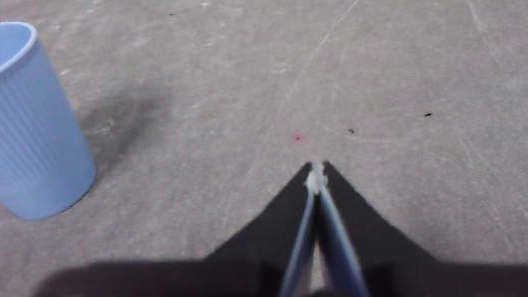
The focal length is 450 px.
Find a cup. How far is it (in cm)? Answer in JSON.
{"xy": [27, 122], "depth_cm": 25.4}
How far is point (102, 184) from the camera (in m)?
0.305
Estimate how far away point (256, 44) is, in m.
0.411
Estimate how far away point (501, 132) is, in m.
0.275
